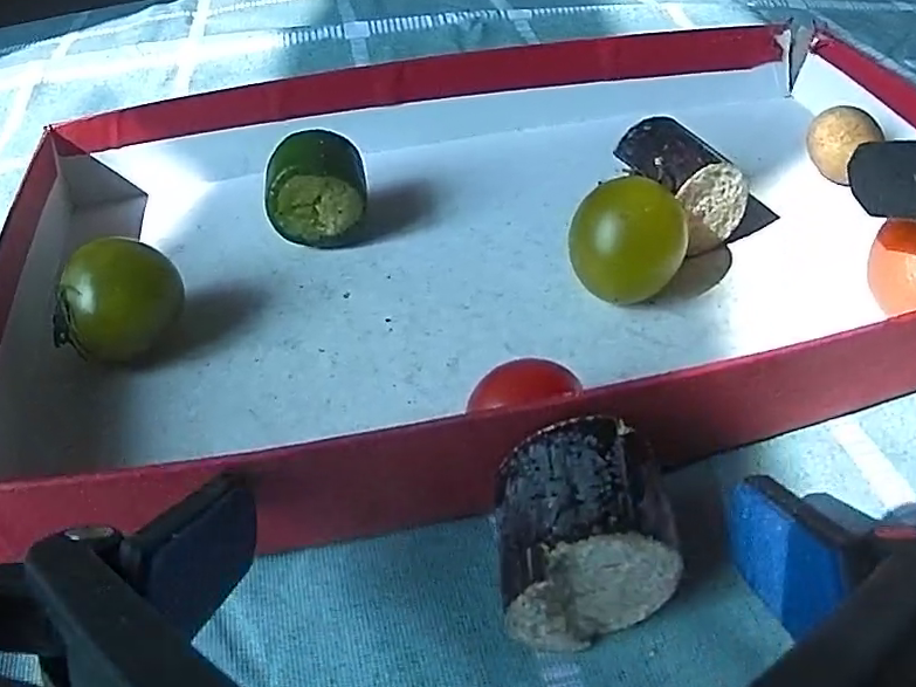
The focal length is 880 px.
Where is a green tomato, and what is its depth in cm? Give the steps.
Position in the image: (626, 238)
Edge pixels: (589, 292), (664, 188)
Size in pixels = √((664 − 589)² + (292 − 188)²) = 128 px
Real size ≈ 3.6 cm
Depth = focal length × real size ÷ size in pixels = 880 × 3.6 ÷ 128 = 24.8 cm
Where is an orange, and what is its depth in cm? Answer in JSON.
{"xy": [906, 280], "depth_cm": 22.3}
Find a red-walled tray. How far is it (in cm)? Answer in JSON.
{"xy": [321, 375], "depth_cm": 22.6}
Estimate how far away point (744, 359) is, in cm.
18.0
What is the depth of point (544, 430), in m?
0.168
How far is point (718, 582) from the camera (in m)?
0.172
